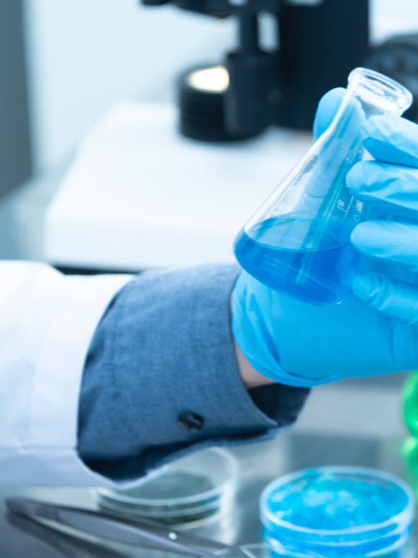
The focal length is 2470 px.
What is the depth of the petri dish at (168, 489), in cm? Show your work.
Endpoints: (101, 509), (235, 457)
Physical size ≈ 6.2 cm
Apparent size = √((235 - 101)² + (509 - 457)²) = 144 px
Distance from the camera = focal length · physical size / apparent size = 2470 · 6.2 / 144 = 106.3 cm
